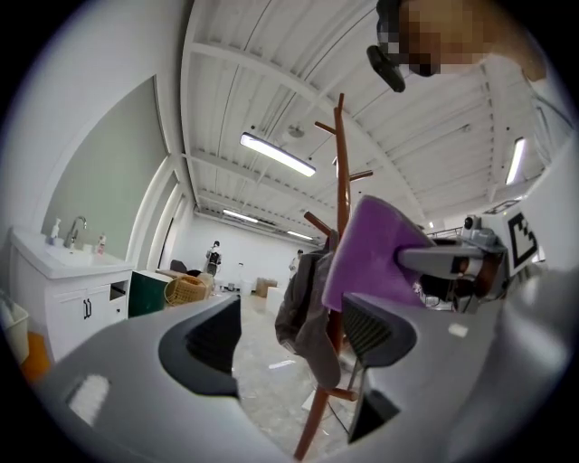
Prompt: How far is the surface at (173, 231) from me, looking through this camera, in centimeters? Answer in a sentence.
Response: Measured from the camera, the surface at (173, 231) is 284.5 cm away.

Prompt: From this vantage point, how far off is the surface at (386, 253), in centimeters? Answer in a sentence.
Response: The estimated depth of the surface at (386, 253) from the camera is 14.1 cm.

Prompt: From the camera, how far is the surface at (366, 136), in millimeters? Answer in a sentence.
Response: The surface at (366, 136) appears at a camera distance of 1391 mm.

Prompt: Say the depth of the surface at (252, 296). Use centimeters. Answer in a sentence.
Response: In camera coordinates, the surface at (252, 296) has a depth of 426.3 cm.

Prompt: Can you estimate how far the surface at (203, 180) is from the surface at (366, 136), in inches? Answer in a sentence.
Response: Going straight from the surface at (366, 136) to the surface at (203, 180) covers 139.3 in.

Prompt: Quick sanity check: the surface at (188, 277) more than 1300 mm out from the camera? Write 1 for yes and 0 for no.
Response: 1

